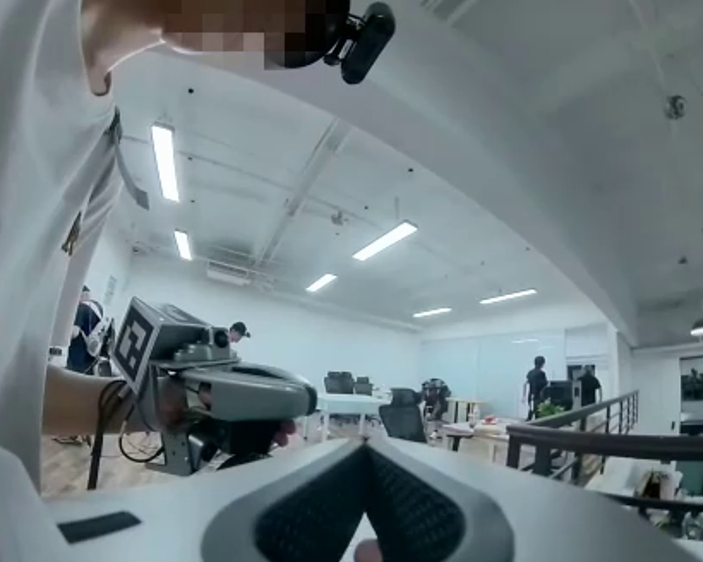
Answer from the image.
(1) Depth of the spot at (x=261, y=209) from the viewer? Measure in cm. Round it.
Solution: Close to 379 centimeters.
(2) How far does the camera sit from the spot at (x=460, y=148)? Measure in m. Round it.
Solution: I'd estimate 1.03 meters.
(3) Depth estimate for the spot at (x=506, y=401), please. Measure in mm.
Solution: The depth is 4199 millimeters.
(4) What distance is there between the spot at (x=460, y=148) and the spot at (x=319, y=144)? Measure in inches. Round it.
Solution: ~70 inches
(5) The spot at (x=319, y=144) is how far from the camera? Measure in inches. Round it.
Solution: It's about 96 inches away.
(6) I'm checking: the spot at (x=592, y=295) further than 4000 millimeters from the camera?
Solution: nope
